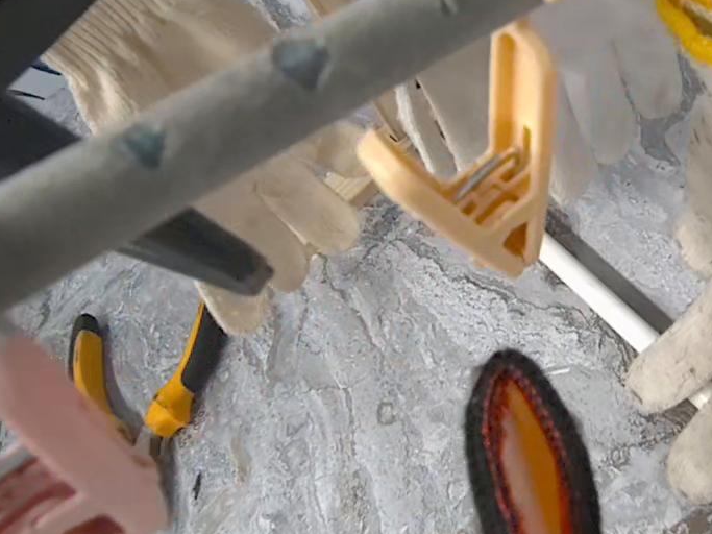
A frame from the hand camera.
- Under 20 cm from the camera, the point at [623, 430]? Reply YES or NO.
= NO
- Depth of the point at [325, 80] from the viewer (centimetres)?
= 9.0
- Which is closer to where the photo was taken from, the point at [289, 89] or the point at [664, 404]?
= point at [289, 89]
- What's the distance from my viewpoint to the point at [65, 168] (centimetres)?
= 8.9
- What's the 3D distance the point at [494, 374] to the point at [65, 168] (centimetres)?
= 5.5
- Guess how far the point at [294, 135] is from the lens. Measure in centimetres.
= 9.2
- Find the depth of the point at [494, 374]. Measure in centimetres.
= 9.7
